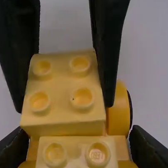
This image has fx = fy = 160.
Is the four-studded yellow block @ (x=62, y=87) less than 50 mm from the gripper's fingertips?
Yes

